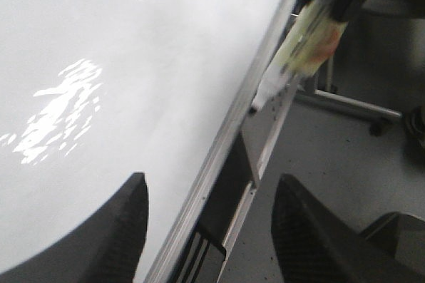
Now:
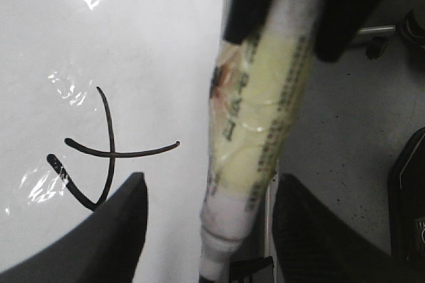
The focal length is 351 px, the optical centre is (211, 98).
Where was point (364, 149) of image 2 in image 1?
[337, 210]
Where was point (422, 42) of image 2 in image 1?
[420, 136]
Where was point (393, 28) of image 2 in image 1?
[400, 115]
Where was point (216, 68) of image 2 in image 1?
moved
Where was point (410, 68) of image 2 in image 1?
[403, 156]
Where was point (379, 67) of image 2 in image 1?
[376, 145]
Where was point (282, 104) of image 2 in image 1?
moved
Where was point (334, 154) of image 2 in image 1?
hidden
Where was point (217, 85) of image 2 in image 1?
moved
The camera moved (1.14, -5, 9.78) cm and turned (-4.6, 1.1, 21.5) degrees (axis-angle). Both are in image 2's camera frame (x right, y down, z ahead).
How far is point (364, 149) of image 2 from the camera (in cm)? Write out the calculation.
Same point in image 1: (337, 210)
Lens distortion: small
Without the rotation = (337, 210) rotated by (4.6, -1.1, -21.5) degrees = (354, 129)
Parallax in y = 129 - 149 = -20 px
Pixels from centre = 129 - 98 = 31 px
Depth = (focal length · move down - pixels from centre · move ahead) / parallax = (351 · (-5) - 31 · 9.78) / (-20) = (-1755 - 303.18) / (-20) = -2058.18 / (-20) = 102.9 cm
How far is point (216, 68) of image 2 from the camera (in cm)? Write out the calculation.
Same point in image 1: it moved, so can't triangulate
Estimated depth ≈ 9.6 cm
